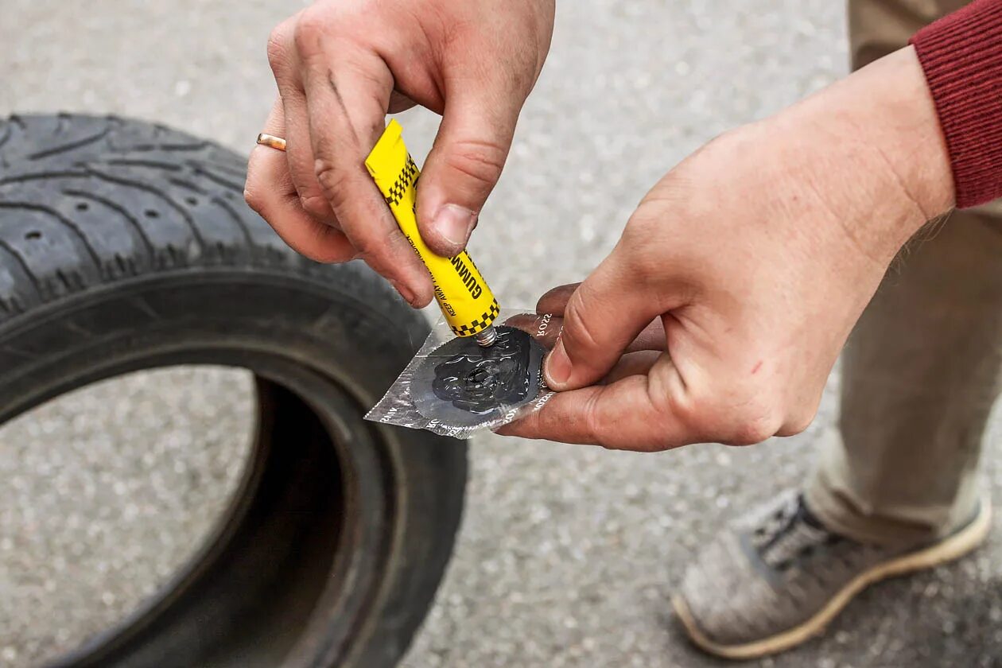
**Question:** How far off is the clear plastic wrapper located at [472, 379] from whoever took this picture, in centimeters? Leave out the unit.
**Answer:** 49.4

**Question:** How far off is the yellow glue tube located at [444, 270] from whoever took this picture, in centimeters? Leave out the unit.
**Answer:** 45.8

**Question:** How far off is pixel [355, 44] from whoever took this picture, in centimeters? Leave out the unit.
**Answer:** 45.6

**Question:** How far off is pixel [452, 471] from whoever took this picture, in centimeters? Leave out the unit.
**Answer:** 62.3

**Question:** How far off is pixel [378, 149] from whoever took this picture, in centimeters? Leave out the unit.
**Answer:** 43.7

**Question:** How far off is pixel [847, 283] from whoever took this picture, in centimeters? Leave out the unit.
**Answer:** 43.6

